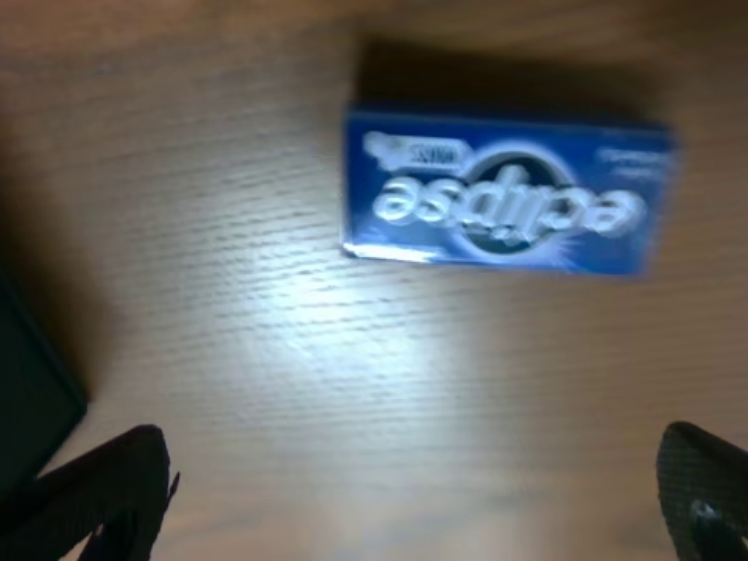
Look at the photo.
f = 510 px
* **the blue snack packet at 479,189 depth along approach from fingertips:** 5 cm
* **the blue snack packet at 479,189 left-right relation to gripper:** Right
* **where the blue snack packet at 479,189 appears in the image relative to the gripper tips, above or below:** Above
